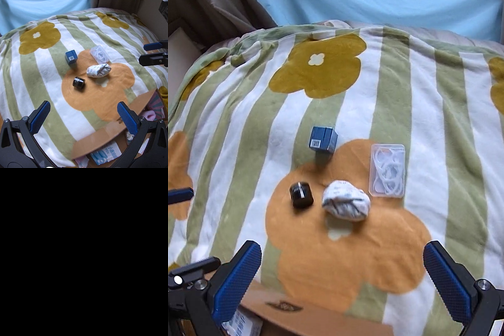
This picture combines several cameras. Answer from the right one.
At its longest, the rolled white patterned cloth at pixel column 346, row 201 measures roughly 7.1 cm.
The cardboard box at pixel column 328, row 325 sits 19.2 cm from the camera.
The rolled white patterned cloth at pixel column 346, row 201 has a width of 5.0 cm.
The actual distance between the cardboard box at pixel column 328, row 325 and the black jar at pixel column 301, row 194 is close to 19.9 cm.
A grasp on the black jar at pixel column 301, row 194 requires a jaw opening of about 3.6 cm.
